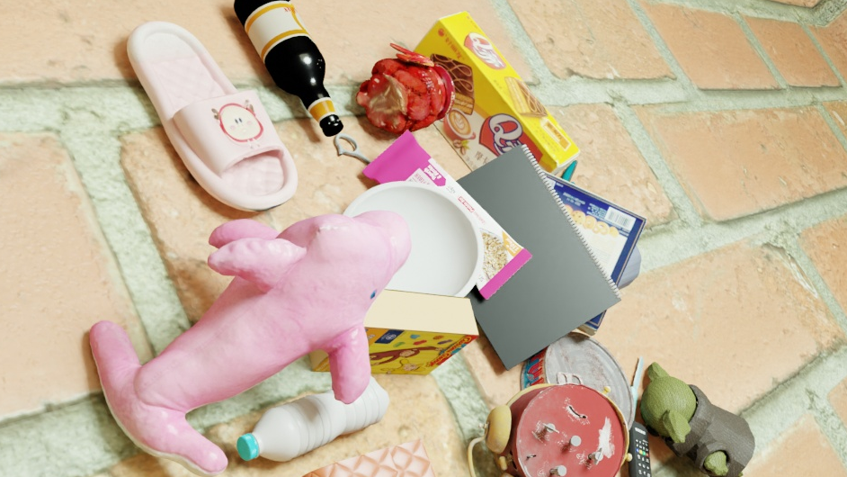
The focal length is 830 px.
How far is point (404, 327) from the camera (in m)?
0.742
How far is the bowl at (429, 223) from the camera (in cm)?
84.2
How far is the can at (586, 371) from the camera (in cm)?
91.4
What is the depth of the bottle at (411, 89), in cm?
95.9
